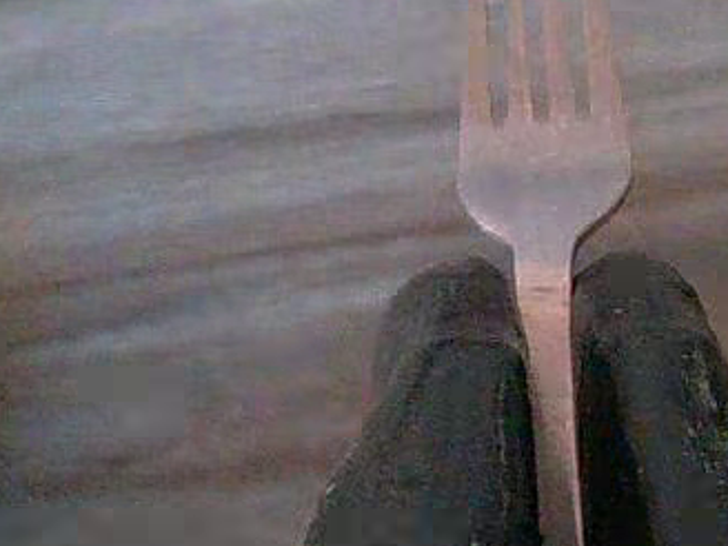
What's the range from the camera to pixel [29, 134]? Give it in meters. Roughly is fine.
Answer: 0.20 m
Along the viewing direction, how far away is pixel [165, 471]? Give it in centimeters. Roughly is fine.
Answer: 12 cm
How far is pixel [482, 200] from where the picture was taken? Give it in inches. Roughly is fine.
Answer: 5 in
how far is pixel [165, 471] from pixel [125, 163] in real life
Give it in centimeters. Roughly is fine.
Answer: 8 cm
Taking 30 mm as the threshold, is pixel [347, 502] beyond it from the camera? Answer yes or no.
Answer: yes
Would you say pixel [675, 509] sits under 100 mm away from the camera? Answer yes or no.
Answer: yes
